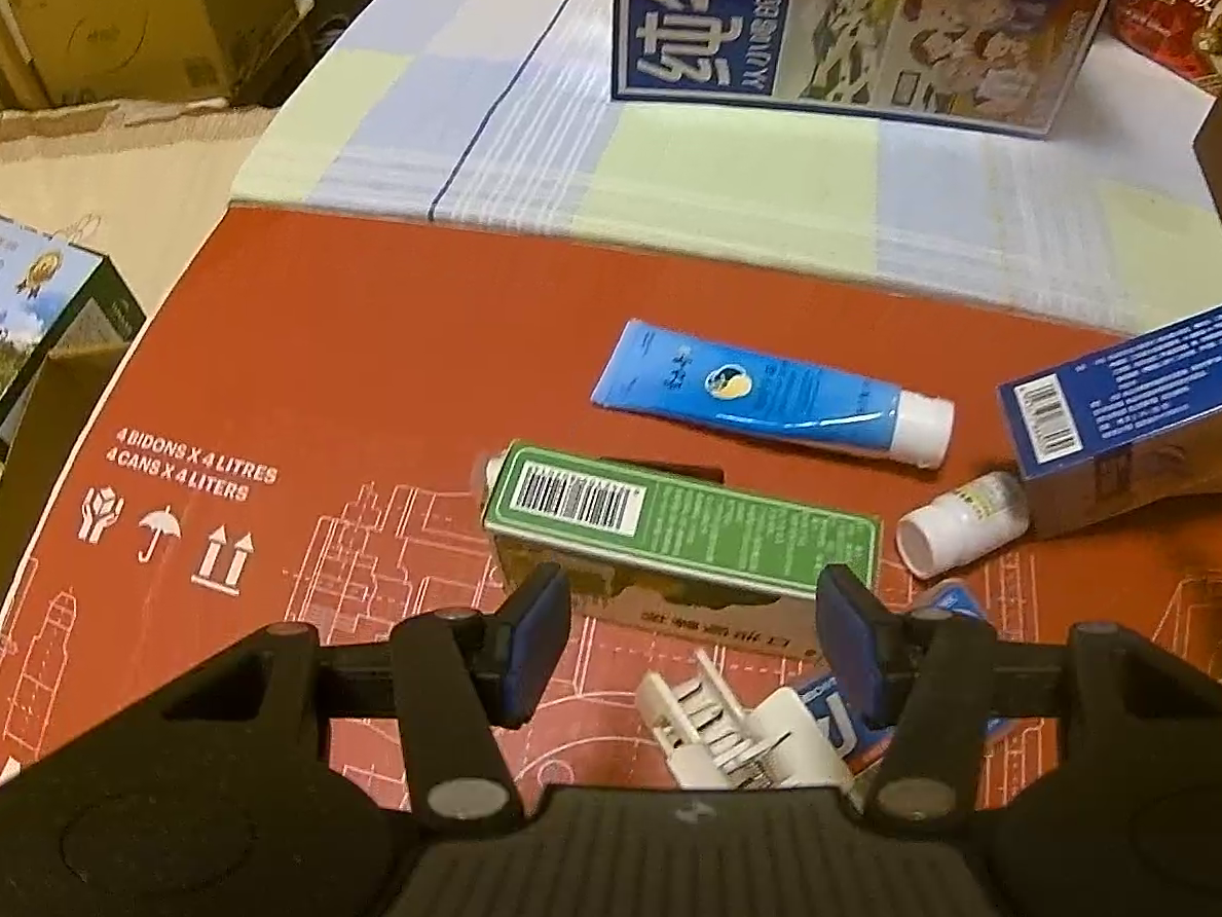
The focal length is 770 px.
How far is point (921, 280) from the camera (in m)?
0.358
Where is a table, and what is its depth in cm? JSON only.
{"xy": [470, 80], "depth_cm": 42.1}
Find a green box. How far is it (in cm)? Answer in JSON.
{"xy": [686, 527], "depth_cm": 21.7}
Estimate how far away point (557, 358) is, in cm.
31.6
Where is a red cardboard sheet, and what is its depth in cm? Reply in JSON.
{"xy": [326, 378], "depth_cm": 30.0}
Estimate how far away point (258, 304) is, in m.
0.320
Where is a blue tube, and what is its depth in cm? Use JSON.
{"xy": [768, 404], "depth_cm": 29.8}
